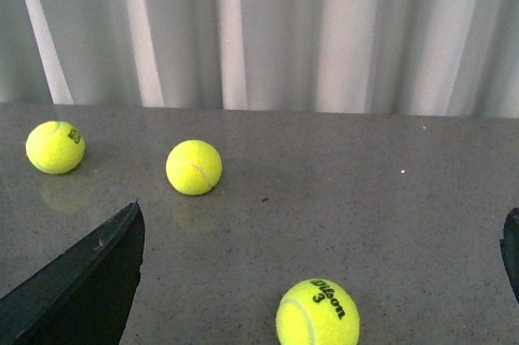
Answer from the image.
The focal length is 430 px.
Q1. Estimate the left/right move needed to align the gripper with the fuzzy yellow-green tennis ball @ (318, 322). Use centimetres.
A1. 2.0 cm to the right.

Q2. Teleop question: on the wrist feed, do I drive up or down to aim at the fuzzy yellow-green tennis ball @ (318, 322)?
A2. Down.

